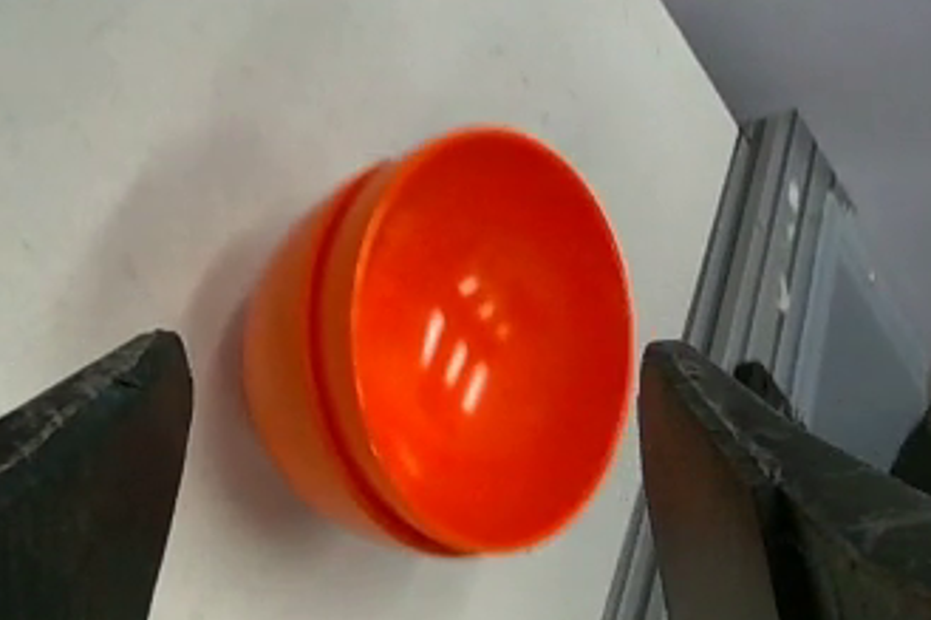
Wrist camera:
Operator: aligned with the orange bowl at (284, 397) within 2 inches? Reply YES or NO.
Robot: NO.
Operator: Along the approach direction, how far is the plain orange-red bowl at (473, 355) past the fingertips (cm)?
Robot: 9.6
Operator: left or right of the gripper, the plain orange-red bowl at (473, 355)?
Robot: right
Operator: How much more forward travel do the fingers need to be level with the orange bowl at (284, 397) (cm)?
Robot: 6.2
